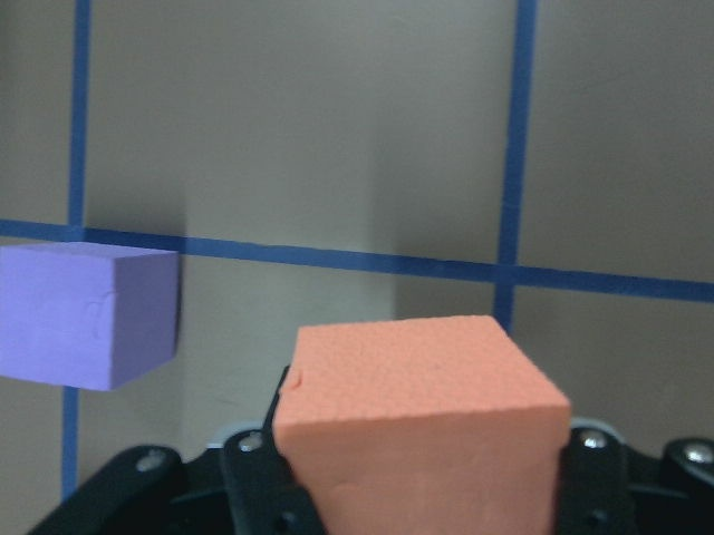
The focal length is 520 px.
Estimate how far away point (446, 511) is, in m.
0.110
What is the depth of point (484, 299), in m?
0.268
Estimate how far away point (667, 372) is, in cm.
25.8
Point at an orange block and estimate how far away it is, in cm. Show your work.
Location: (417, 426)
Edges: (273, 425), (569, 425)
Apparent size = 569 - 273 = 296 px
Physical size: about 6.2 cm
Distance = focal length * physical size / apparent size = 520 * 6.2 / 296 = 10.9 cm
